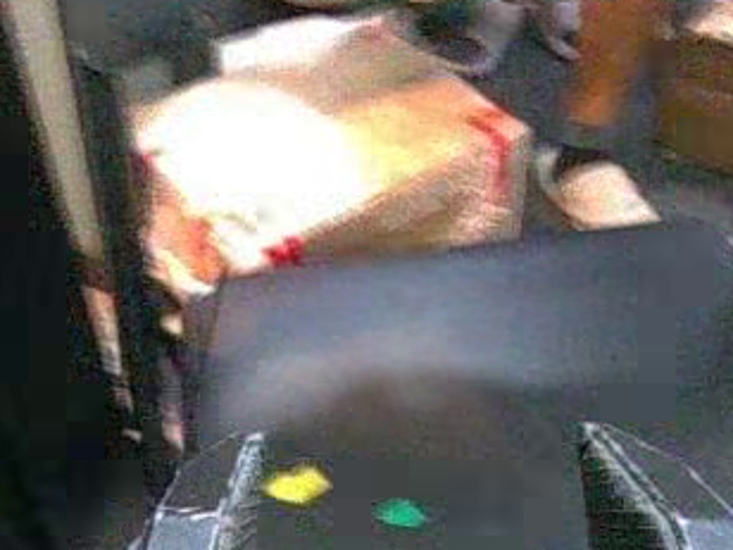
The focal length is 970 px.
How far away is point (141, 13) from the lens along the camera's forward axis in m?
0.459

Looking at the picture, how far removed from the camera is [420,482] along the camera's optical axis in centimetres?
50.6

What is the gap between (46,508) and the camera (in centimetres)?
43.6

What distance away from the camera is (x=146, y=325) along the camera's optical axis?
504mm

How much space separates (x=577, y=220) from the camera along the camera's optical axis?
1.223m

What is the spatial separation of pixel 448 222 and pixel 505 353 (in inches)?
16.09

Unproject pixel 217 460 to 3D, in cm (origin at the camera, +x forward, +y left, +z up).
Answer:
(9.8, 1.5, -1.9)

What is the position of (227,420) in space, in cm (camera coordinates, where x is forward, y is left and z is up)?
(53.4, 7.7, -8.1)

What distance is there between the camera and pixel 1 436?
1.285 feet

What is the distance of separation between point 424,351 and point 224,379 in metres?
0.121

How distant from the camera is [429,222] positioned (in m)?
0.962

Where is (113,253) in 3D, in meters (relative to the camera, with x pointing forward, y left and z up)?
(0.492, 0.130, 0.011)

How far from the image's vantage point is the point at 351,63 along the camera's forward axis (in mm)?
1107

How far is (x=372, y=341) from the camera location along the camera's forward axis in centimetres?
58.9
